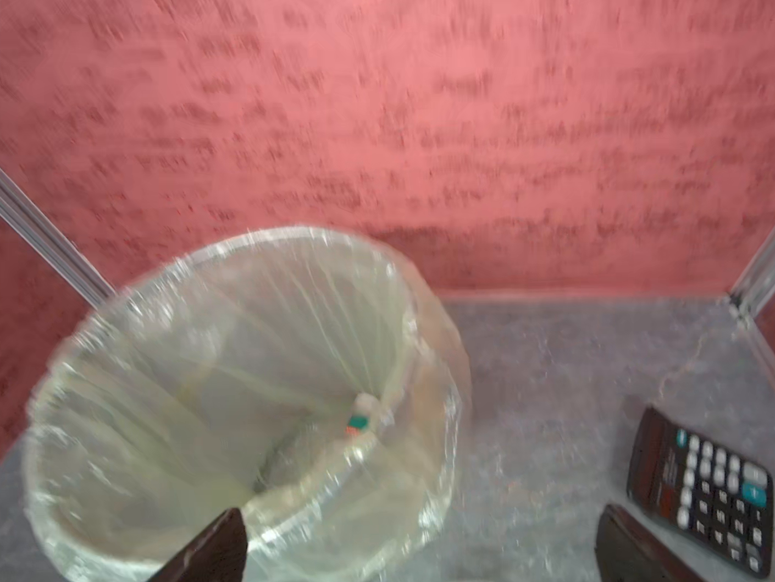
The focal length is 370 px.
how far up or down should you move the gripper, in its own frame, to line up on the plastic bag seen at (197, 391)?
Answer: 14.0 cm down
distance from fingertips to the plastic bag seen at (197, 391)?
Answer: 35.8 cm
